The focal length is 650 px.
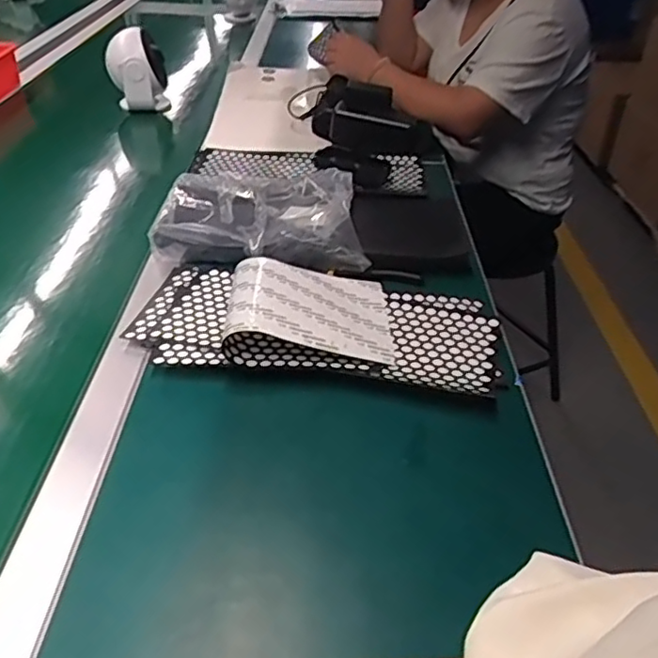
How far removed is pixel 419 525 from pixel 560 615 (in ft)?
0.712

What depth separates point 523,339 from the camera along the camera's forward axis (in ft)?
5.600

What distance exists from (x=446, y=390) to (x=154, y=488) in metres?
0.255

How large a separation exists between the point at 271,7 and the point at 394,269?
1609 mm

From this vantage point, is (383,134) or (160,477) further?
(383,134)

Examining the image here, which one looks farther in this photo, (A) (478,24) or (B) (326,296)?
(A) (478,24)

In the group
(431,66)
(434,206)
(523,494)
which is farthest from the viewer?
(431,66)

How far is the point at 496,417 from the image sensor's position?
21.31 inches

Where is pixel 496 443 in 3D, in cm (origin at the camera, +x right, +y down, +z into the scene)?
(13.6, 9.2, 52.4)

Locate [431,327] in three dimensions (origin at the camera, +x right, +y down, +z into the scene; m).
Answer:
(0.101, -0.001, 0.636)

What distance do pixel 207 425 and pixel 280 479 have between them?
8.4 cm

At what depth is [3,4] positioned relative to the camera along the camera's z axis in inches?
80.20

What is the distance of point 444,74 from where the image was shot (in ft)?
4.502

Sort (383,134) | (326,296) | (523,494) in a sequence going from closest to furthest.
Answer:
1. (523,494)
2. (326,296)
3. (383,134)

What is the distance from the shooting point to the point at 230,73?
1.389 m

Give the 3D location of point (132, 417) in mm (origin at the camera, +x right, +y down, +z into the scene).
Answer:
(-163, 74, 537)

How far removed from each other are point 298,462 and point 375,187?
497 millimetres

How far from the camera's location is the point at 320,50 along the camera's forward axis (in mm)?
1272

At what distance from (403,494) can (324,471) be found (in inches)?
2.45

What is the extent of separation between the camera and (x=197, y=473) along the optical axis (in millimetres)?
494

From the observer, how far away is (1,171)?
2.084m

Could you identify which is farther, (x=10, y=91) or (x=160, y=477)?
(x=10, y=91)

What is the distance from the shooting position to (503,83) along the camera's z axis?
1129 millimetres
